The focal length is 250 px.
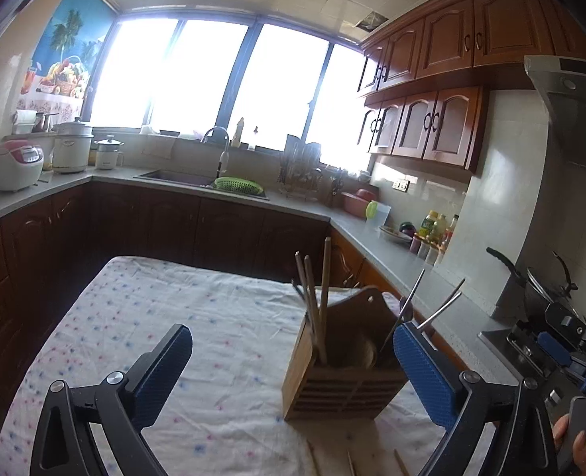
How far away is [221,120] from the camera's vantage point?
172.5 cm

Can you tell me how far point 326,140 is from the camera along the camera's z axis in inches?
76.60

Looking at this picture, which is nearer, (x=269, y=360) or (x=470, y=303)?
(x=269, y=360)

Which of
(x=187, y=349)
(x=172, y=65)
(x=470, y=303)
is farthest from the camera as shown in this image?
(x=172, y=65)

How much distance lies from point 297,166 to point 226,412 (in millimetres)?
1524

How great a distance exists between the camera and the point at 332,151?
197.0 centimetres

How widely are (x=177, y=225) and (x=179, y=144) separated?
71.7 centimetres

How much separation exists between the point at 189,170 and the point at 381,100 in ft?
4.82

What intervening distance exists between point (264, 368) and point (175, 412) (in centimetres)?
15.8

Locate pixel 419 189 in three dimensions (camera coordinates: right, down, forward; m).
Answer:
(0.837, -0.334, 1.451)

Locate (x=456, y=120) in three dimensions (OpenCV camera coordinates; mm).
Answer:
(744, -554, 847)

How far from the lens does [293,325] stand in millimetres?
460

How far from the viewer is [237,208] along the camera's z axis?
1.26 m

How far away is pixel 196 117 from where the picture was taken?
1694mm

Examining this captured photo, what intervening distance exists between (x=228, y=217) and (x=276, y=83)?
1259mm

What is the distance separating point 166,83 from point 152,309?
199.5 cm

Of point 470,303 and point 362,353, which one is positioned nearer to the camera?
point 362,353

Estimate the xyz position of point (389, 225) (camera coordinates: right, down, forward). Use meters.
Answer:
(0.703, -0.097, 1.701)

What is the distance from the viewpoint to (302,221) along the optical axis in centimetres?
135.2

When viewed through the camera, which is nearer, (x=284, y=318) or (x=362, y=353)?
(x=362, y=353)

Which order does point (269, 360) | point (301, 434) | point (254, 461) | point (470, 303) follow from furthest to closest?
point (470, 303) → point (269, 360) → point (301, 434) → point (254, 461)

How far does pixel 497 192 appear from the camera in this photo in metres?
0.67

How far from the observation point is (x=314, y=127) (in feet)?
6.22
